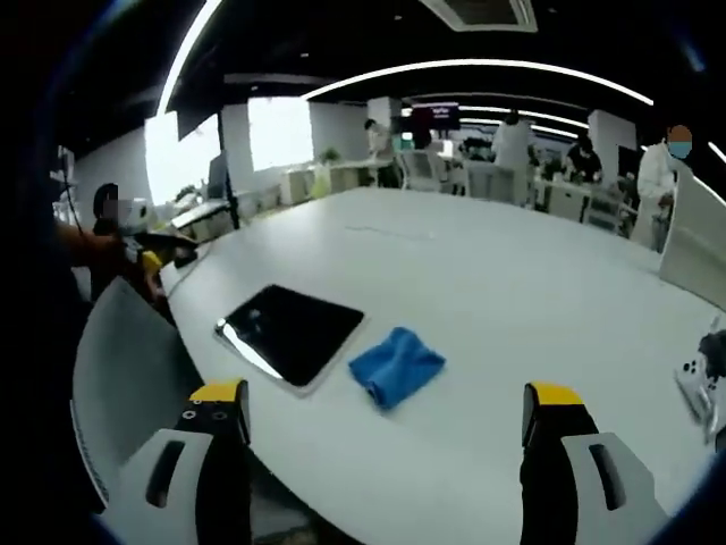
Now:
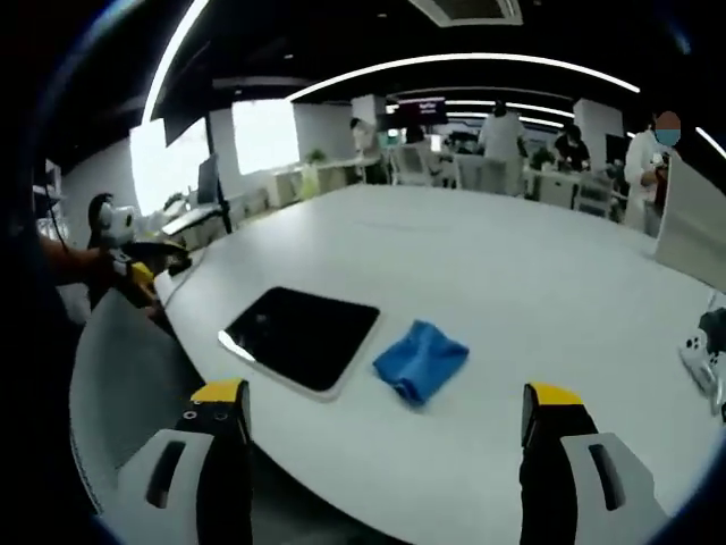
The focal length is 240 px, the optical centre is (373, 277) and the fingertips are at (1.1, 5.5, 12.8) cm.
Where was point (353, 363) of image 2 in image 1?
[331, 363]
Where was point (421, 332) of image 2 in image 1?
[399, 338]
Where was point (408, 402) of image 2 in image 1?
[378, 405]
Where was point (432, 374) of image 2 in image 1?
[404, 380]
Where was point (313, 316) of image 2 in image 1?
[302, 315]
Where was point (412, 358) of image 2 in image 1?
[386, 362]
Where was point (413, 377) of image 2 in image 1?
[382, 381]
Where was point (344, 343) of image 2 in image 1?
[326, 343]
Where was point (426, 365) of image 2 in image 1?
[398, 371]
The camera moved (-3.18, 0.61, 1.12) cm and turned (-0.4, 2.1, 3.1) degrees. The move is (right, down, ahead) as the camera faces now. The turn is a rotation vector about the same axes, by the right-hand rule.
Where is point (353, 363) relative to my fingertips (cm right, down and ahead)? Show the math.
Same point in image 1: (331, 363)
Lens distortion: small
Corrected for the turn = (331, 363) rotated by (0.4, -2.1, -3.1) degrees = (327, 364)
Parallax in x = 327 - 353 = -26 px
Pixels from centre = 327 - 373 = -46 px
Depth = (focal length * move right - pixels from centre * move ahead) / parallax = (240 * (-3.18) - (-46) * 1.12) / (-26) = (-763.2 - (-51.52)) / (-26) = -711.68 / (-26) = 27.4 cm
Right of the camera: about -2.4 cm
Down from the camera: about 10.3 cm
From the fingertips = (right, down, depth) - fingertips = (-2.4, 10.3, 27.4) - (1.1, 5.5, 12.8) = (-3.5, 4.8, 14.6) cm
Between the fingers? no
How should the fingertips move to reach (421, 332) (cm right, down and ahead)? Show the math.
Same point in image 1: (399, 338)
Lens distortion: small
Corrected for the turn = (399, 338) rotated by (0.4, -2.1, -3.1) degrees = (393, 335)
Parallax in x = 393 - 421 = -28 px
Pixels from centre = 393 - 373 = 20 px
Depth = (focal length * move right - pixels from centre * move ahead) / parallax = (240 * (-3.18) - 20 * 1.12) / (-28) = (-763.2 - 22.4) / (-28) = -785.6 / (-28) = 28.1 cm
Right of the camera: about 5.8 cm
Down from the camera: about 6.5 cm
From the fingertips = (right, down, depth) - fingertips = (5.8, 6.5, 28.1) - (1.1, 5.5, 12.8) = (4.7, 1.0, 15.3) cm
Between the fingers? no
